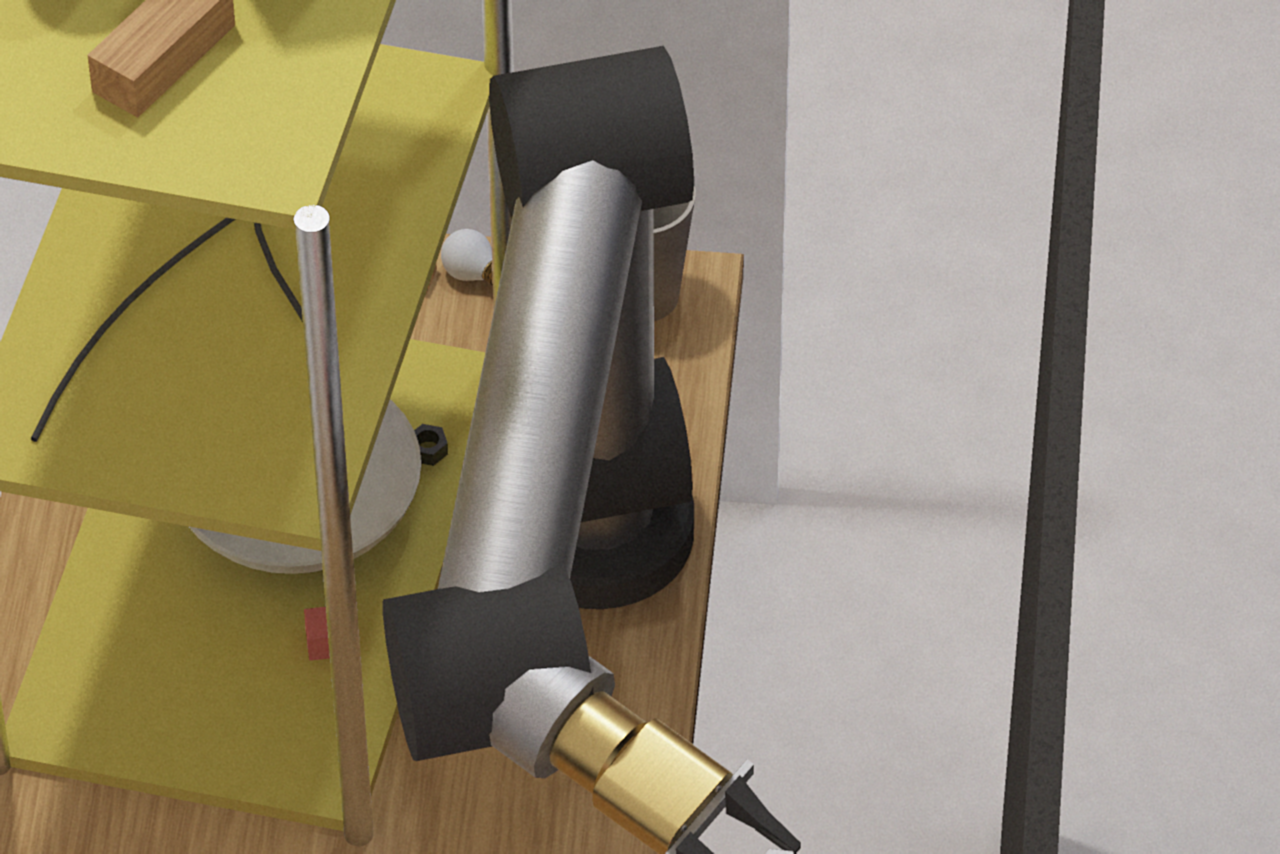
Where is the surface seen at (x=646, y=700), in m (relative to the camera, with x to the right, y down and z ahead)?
(0.005, 0.190, 3.844)

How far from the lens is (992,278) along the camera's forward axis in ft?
16.51

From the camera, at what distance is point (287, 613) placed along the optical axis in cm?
387.7

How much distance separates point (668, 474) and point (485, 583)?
1.292 feet

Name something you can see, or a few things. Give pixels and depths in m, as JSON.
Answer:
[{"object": "bulb", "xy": [467, 256], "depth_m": 4.057}]

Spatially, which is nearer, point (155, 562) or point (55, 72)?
point (55, 72)

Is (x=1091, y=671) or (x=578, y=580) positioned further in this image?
(x=1091, y=671)

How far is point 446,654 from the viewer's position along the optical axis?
3.42 metres

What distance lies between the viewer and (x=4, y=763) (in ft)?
12.46

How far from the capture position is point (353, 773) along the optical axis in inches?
145.73

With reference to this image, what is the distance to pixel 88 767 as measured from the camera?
12.450 ft

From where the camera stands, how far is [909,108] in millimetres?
5164

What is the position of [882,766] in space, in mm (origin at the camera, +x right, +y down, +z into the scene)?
(206, 288, 4692)

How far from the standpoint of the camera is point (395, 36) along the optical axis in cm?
444.2

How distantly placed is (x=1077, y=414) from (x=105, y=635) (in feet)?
2.77

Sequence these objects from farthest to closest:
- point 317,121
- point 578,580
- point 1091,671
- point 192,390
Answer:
point 1091,671 → point 578,580 → point 192,390 → point 317,121

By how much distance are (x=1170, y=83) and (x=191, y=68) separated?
1987mm

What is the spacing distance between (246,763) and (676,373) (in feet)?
1.52
